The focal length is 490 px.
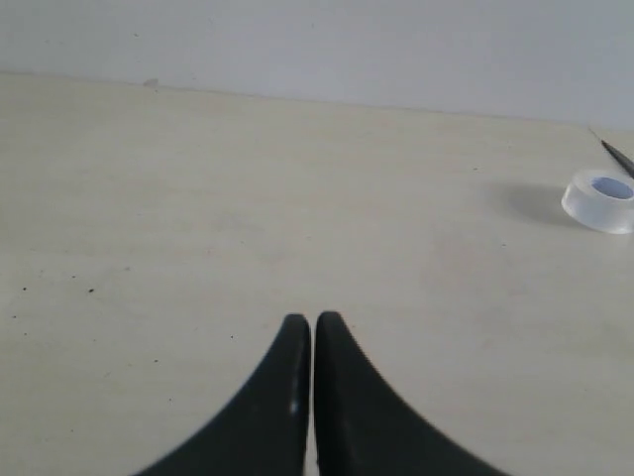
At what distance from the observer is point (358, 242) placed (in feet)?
1.355

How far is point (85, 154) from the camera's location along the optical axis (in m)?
0.499

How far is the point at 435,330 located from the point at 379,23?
0.399m

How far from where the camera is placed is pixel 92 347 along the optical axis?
0.302 metres

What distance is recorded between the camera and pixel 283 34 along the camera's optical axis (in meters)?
0.605

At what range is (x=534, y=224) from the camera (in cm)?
45.7

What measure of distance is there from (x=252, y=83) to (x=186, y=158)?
18.5 cm

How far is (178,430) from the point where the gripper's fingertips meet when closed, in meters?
0.179

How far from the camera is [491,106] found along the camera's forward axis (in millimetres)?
645

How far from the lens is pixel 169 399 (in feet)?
0.911

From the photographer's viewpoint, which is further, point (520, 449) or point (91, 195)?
point (91, 195)

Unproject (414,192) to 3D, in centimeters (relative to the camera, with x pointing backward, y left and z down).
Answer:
(-48.7, -9.9, -2.5)

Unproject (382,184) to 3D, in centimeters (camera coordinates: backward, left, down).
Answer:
(-49.5, -6.8, -3.4)

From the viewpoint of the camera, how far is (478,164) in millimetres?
548

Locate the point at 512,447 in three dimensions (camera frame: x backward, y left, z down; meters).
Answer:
(-0.270, -0.108, 0.126)

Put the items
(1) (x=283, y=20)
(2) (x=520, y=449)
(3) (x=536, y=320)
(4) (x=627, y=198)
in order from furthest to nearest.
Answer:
(1) (x=283, y=20) → (4) (x=627, y=198) → (3) (x=536, y=320) → (2) (x=520, y=449)

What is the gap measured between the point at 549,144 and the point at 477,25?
0.170 m

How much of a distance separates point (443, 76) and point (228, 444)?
2.036 ft

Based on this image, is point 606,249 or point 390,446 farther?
point 606,249

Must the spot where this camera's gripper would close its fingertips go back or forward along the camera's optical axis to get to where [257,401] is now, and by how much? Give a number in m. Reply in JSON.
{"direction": "back", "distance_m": 0.042}

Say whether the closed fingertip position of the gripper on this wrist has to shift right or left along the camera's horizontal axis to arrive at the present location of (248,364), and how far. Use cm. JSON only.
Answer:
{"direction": "left", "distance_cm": 4.1}

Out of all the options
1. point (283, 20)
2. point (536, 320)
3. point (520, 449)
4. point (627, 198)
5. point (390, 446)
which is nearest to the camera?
point (390, 446)

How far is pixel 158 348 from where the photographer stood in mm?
305

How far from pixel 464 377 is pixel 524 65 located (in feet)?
1.469

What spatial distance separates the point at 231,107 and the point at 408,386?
44.2 cm

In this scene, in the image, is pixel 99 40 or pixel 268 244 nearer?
pixel 268 244

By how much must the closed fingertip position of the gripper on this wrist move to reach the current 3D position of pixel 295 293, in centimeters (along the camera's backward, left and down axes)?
(-23.6, 1.4, 2.3)
